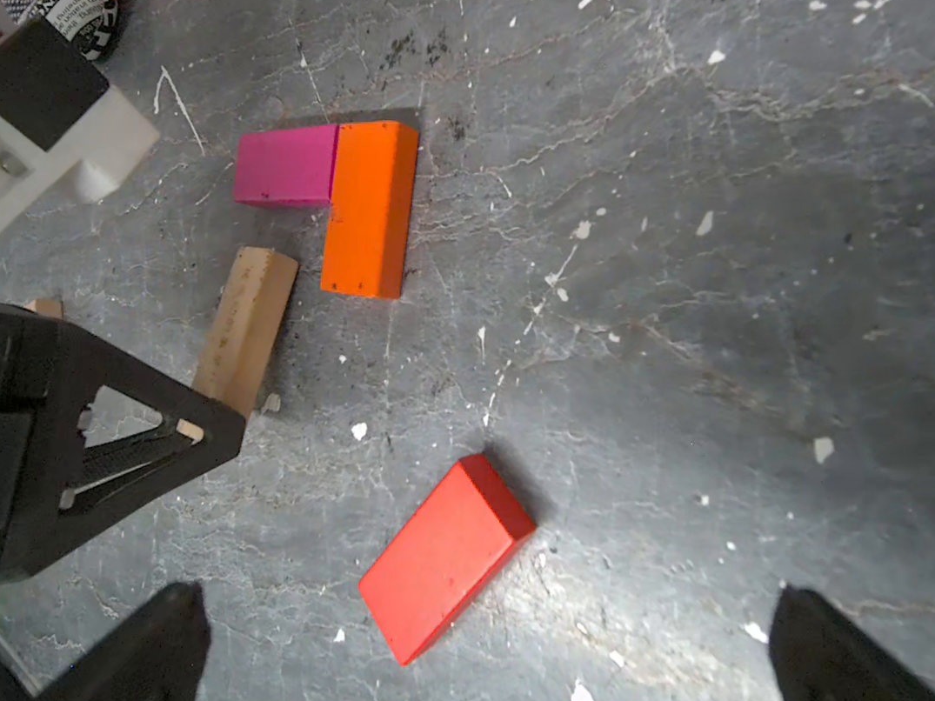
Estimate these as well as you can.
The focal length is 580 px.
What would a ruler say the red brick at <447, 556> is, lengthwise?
6.6 cm
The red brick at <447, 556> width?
3.1 cm
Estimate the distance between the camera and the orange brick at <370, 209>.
21.3 cm
